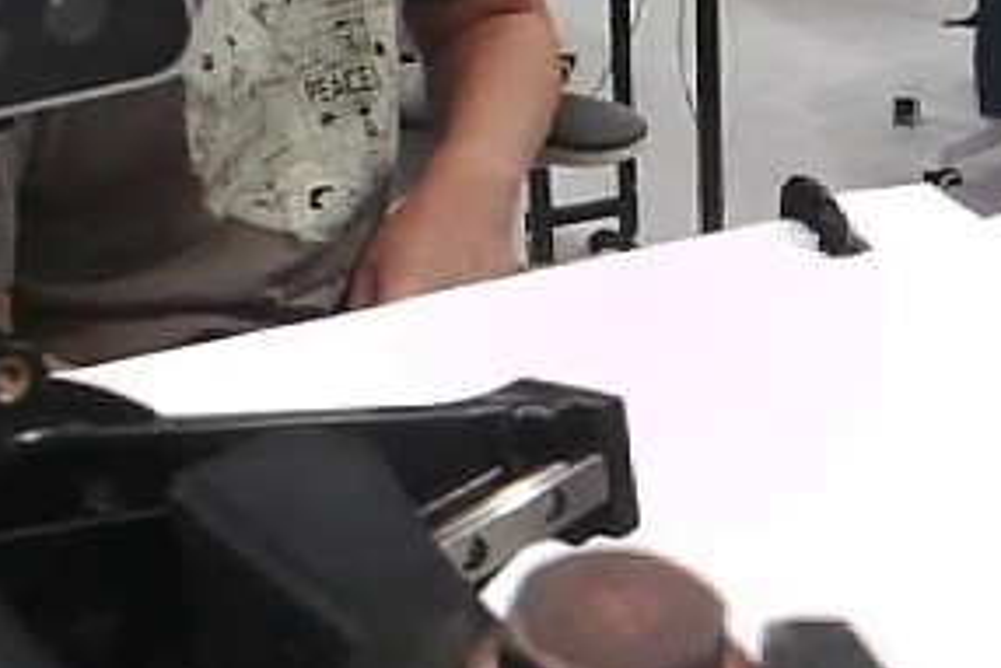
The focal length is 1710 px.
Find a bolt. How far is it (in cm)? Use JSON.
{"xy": [614, 634], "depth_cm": 11.1}
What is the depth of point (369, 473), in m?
0.18
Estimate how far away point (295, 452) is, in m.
0.18
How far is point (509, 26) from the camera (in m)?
1.03
